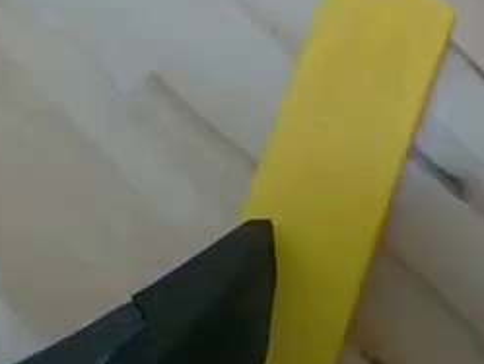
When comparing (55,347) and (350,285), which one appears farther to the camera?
(350,285)

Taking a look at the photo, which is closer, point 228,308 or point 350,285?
point 228,308

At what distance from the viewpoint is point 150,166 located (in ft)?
0.418

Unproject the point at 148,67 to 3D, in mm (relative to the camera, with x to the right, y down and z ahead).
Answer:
(-18, -23, 129)

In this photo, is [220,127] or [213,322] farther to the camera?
[220,127]

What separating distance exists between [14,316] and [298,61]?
7.3 centimetres

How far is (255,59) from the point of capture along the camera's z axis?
0.124 m

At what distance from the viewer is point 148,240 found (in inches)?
4.99

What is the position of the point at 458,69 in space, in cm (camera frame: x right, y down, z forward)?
(4.2, -2.2, 11.6)

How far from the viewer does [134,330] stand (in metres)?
0.072

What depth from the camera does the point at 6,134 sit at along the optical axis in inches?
5.25

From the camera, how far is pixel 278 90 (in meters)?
0.123

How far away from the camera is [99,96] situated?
13.0 cm

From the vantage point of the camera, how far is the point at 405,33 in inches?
4.58

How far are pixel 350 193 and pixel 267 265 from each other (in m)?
0.025

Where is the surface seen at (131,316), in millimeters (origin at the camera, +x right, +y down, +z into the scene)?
(-12, 15, 76)

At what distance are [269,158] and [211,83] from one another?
2.0 cm

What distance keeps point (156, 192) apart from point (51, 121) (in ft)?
0.084

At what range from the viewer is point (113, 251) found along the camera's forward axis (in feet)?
0.420

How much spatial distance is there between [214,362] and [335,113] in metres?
0.056

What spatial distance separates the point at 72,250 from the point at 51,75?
35mm
